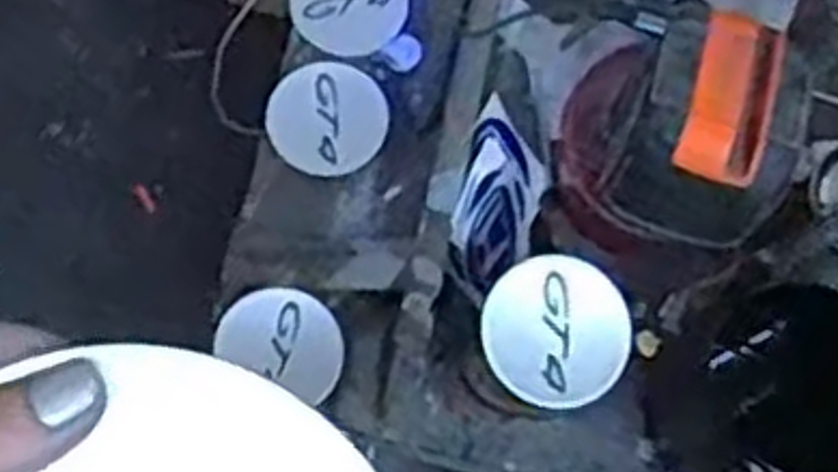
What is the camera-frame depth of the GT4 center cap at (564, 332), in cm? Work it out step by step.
Edge pixels: (555, 253), (555, 411)
Physical span across the line of sight ≈ 8.1 cm
Span in the image = 411 - 253 = 158 px
Focal length ≈ 1330 px
Depth = focal length × physical span / span in the image = 1330 × 8.1 / 158 = 68.2 cm
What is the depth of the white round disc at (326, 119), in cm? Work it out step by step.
Edge pixels: (263, 122), (390, 122)
Physical span across the line of sight ≈ 8.1 cm
Span in the image = 390 - 263 = 127 px
Depth = focal length × physical span / span in the image = 1330 × 8.1 / 127 = 84.8 cm
